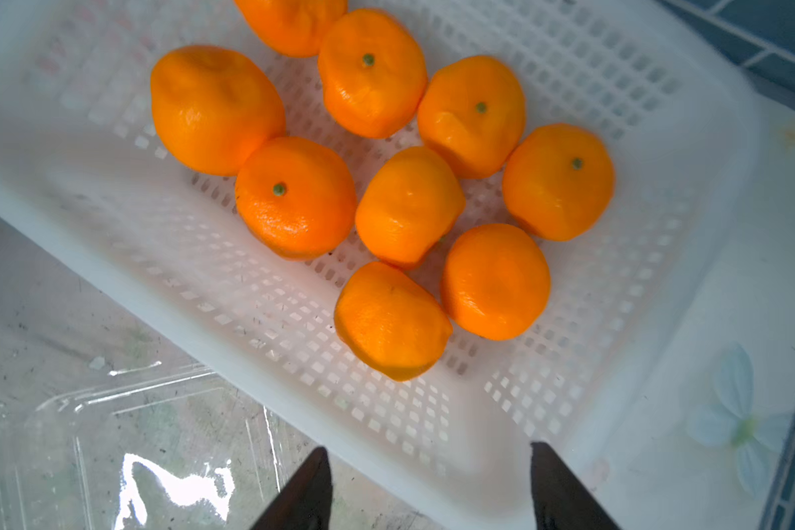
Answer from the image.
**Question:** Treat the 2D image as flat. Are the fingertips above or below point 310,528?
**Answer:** Above.

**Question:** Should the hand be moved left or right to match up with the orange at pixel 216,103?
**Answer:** Left.

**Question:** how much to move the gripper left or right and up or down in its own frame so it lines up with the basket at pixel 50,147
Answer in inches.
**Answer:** Left: 7.9 in and up: 2.4 in.

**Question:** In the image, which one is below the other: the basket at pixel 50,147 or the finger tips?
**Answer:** The finger tips.

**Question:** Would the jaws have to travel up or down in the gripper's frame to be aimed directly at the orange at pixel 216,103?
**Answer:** Up.

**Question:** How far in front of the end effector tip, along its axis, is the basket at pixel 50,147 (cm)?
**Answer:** 12.3 cm.

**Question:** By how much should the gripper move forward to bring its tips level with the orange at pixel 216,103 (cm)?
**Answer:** 15.4 cm.

